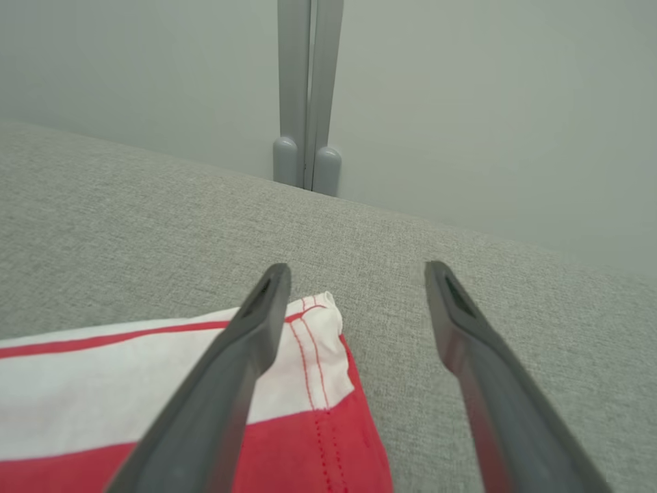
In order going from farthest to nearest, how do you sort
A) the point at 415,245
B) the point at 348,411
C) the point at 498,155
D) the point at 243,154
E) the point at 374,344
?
the point at 243,154
the point at 498,155
the point at 415,245
the point at 374,344
the point at 348,411

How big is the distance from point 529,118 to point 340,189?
28.1 centimetres

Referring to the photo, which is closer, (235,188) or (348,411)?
(348,411)

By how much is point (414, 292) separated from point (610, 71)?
0.378 m

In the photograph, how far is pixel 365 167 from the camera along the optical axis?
512 millimetres

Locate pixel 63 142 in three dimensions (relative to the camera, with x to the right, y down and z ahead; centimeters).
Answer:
(-19.5, -7.7, 25.0)

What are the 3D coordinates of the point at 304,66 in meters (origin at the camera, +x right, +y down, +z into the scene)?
(-0.031, -0.233, 0.435)

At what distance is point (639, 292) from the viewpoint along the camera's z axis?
211mm

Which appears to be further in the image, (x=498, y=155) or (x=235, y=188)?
(x=498, y=155)

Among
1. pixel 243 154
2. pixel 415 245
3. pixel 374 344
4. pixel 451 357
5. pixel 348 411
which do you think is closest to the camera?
pixel 451 357

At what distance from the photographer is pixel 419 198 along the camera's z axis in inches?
20.62

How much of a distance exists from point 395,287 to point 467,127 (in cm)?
33.6

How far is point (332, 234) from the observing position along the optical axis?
21.2 cm

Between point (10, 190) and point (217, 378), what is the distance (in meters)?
0.223

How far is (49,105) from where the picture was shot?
57.8cm

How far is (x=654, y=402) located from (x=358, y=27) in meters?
0.425

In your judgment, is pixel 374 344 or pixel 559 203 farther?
pixel 559 203

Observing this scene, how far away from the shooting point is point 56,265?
167 millimetres

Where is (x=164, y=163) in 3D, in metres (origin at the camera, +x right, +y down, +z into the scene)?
(-0.118, -0.060, 0.246)

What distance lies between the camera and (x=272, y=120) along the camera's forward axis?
0.497 m

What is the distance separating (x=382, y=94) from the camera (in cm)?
43.2

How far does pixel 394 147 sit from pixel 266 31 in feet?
0.725

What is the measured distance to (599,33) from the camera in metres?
0.327
